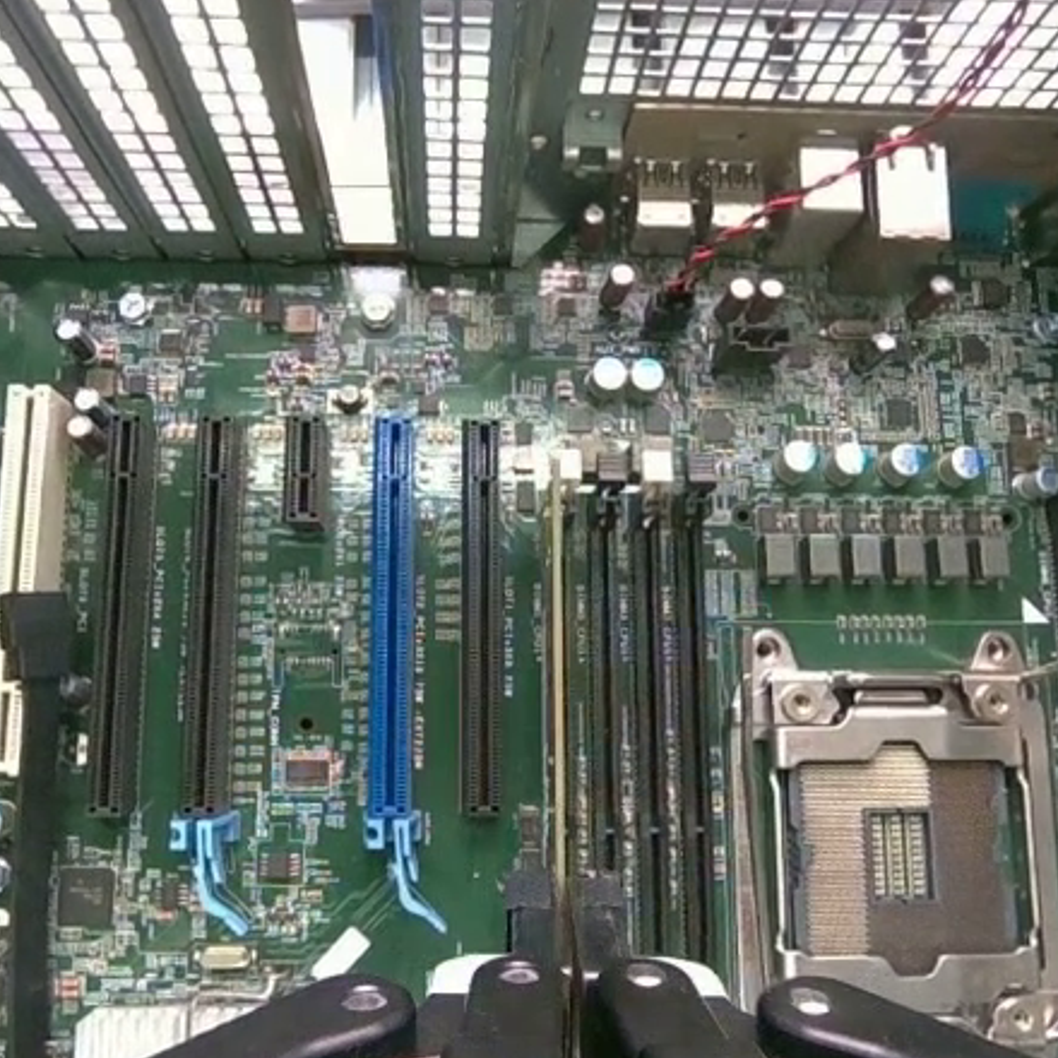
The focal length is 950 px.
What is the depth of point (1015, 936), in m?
0.21
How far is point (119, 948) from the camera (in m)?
0.20
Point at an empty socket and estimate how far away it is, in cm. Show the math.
Position in the image: (888, 852)
Edge pixels: (786, 840), (1057, 830)
Size in the image = sqrt((1057 - 786)**2 + (840 - 830)**2) = 271 px
Actual size ~ 6.5 cm
Depth = focal length * actual size / size in the image = 950 * 6.5 / 271 = 22.8 cm
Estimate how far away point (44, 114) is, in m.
0.18
